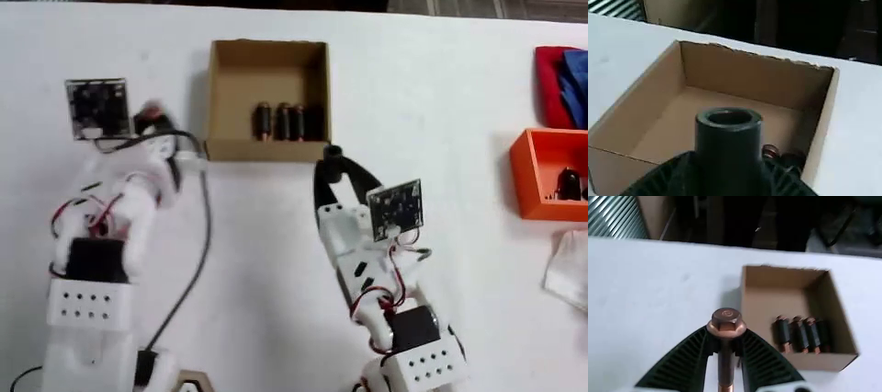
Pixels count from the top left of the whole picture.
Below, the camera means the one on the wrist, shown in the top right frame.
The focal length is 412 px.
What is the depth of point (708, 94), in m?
0.424
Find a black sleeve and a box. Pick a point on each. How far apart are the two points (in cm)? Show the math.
Black sleeve: at (728, 170), depth ≈ 12.6 cm
Box: at (622, 133), depth ≈ 32.6 cm
Offset in the image plane ≈ 8.9 cm
Depth offset = 32.6 - 12.6 = 20.0 cm
Distance = √(offset in the image plane² + depth offset²) = √(8.9² + 20.0²) = 21.9 cm
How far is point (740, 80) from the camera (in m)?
0.410
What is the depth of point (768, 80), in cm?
40.0
